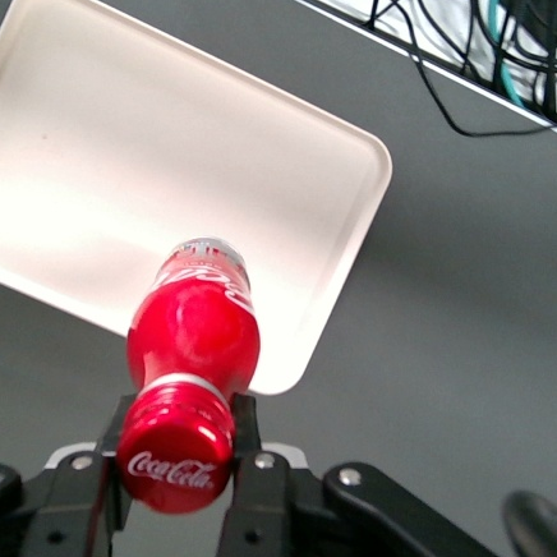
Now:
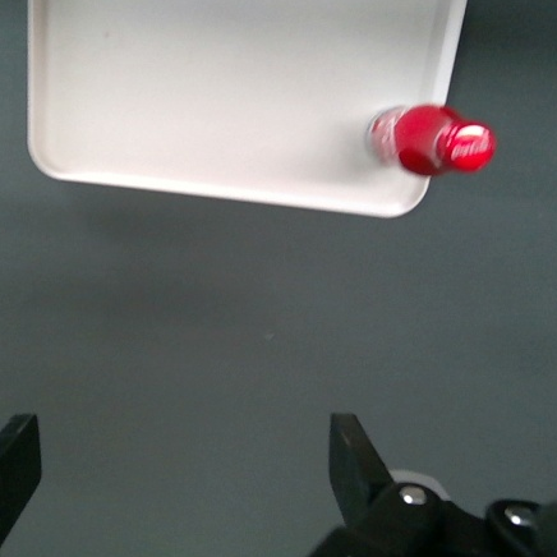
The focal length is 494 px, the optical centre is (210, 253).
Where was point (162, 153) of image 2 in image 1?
[61, 267]
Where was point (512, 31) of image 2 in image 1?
[400, 259]
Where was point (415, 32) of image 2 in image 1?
[324, 234]
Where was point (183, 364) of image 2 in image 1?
hidden
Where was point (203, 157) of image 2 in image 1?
[102, 283]
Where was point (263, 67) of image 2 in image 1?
[186, 218]
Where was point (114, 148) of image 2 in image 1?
[12, 246]
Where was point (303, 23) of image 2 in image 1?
[232, 193]
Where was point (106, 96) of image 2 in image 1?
[23, 193]
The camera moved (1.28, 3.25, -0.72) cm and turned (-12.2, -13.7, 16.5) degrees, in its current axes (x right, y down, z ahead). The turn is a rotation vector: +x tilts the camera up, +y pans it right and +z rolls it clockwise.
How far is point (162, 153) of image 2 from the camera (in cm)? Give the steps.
Match in image 1: (61, 267)
Lens distortion: small
With the camera's turn undone = (61, 267) rotated by (12.2, 13.7, -16.5) degrees = (176, 187)
Shift in y = 187 − 153 = 34 px
Pixels from centre = 187 − 253 = -66 px
Depth = (focal length × move down − pixels from centre × move ahead) / shift = (494 × 3.25 − (-66) × (-0.72)) / 34 = (1605.5 − 47.52) / 34 = 1557.98 / 34 = 45.8 cm
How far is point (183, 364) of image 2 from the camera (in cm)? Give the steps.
Match in image 1: hidden, so can't triangulate
Depth ≈ 51.2 cm
